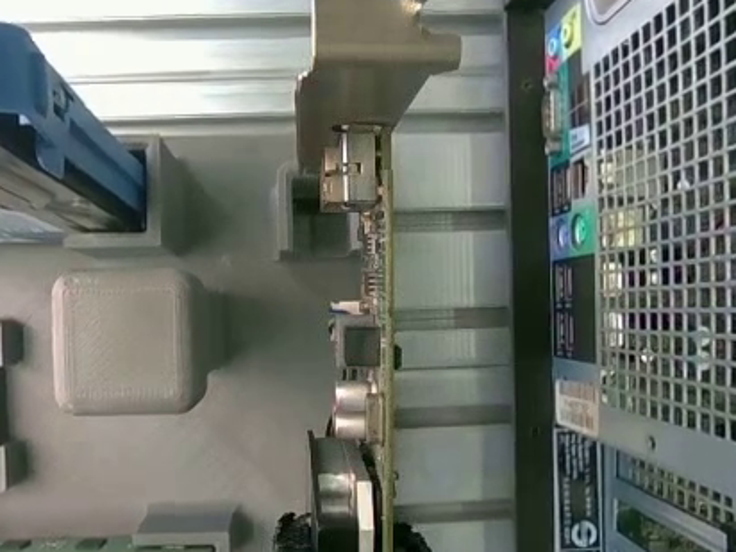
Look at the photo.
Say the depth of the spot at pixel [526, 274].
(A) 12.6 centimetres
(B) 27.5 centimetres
B

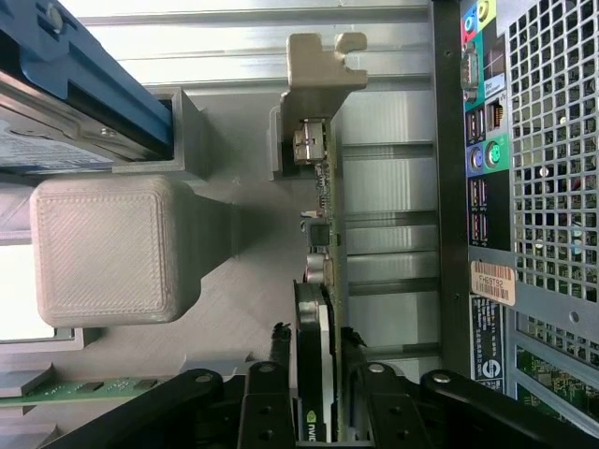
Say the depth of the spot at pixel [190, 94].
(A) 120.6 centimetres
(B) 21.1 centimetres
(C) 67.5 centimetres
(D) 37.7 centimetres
B

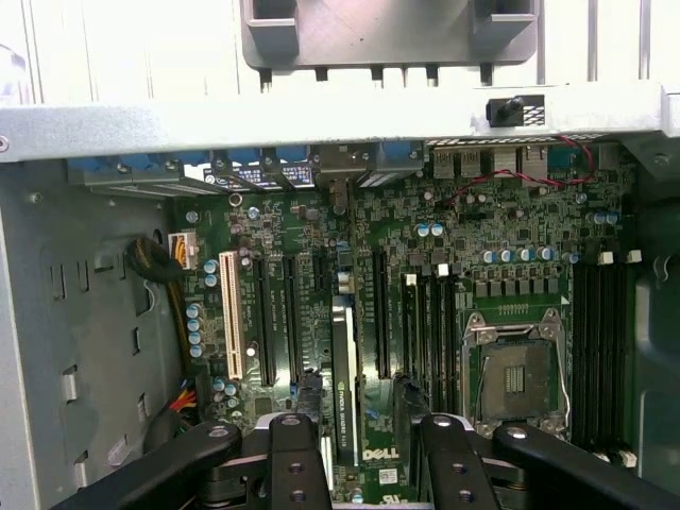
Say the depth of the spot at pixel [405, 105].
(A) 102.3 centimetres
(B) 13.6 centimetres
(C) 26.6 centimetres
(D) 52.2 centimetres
B

